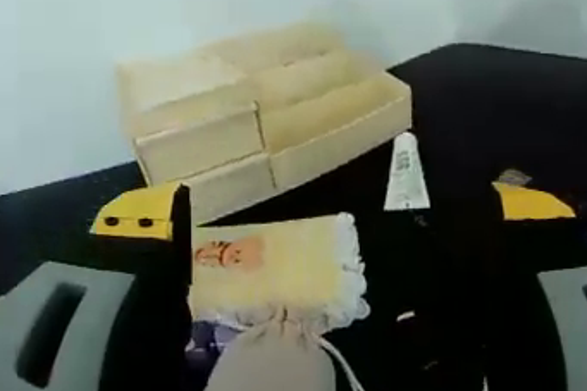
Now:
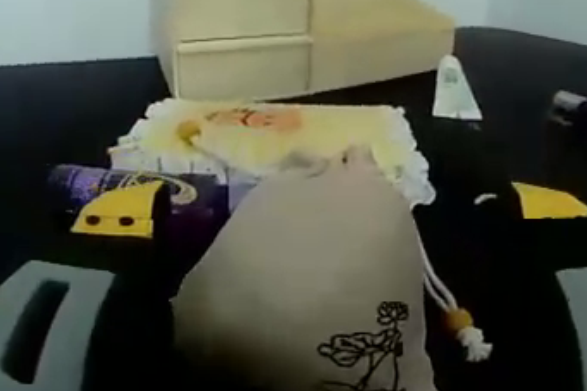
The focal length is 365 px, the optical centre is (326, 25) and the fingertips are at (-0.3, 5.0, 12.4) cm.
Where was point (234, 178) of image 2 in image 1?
[219, 321]
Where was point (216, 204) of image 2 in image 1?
[207, 345]
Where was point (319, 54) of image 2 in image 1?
[278, 162]
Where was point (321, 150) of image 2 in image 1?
[280, 287]
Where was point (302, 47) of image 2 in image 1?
[260, 163]
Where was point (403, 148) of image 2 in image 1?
[347, 273]
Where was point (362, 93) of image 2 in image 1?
[322, 192]
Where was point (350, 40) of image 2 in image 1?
[306, 140]
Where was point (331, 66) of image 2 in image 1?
[294, 164]
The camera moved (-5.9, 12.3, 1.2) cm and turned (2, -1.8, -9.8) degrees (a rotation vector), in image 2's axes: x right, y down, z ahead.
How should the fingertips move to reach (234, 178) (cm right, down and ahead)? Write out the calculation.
In image 1: (219, 321)
Lens distortion: too large to triangulate
Depth: about 16.9 cm
Right of the camera: about -4.6 cm
Down from the camera: about 7.7 cm
From the fingertips = (right, down, depth) - fingertips = (-4.6, 7.7, 16.9) - (-0.3, 5.0, 12.4) = (-4.3, 2.7, 4.5) cm
Would the fingertips close on that exact spot? no
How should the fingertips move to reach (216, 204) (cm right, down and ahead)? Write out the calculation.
In image 1: (207, 345)
Lens distortion: too large to triangulate
Depth: about 13.8 cm
Right of the camera: about -4.7 cm
Down from the camera: about 7.7 cm
From the fingertips = (right, down, depth) - fingertips = (-4.7, 7.7, 13.8) - (-0.3, 5.0, 12.4) = (-4.4, 2.7, 1.4) cm
Would the fingertips close on that exact spot? no
